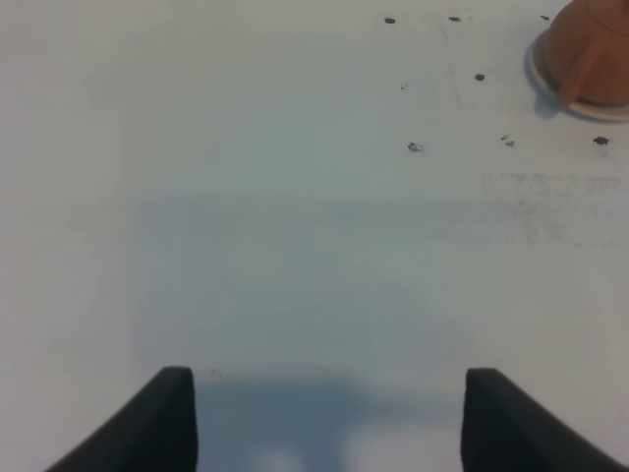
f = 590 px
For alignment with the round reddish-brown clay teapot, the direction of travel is right.
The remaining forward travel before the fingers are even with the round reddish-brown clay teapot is 33 centimeters.
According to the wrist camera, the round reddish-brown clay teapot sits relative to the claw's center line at 4 centimeters up.
